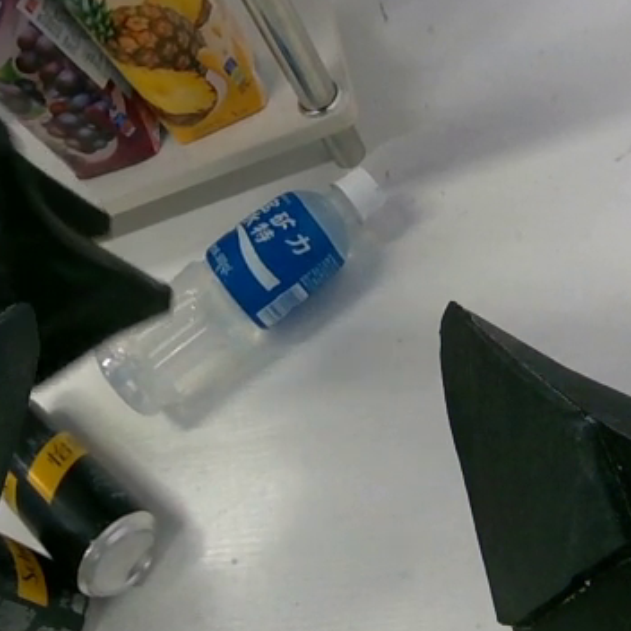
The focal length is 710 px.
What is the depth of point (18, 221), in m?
0.240
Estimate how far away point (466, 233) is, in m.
0.448
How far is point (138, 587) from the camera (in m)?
0.426
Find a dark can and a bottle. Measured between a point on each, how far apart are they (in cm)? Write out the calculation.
Dark can: at (92, 527), depth ≈ 39.9 cm
Bottle: at (291, 246), depth ≈ 42.9 cm
Difference across the image ≈ 19.6 cm
Depth difference = 42.9 - 39.9 = 3.0 cm
Distance = √(difference across the image² + depth difference²) = √(19.6² + 3.0²) = 19.8 cm
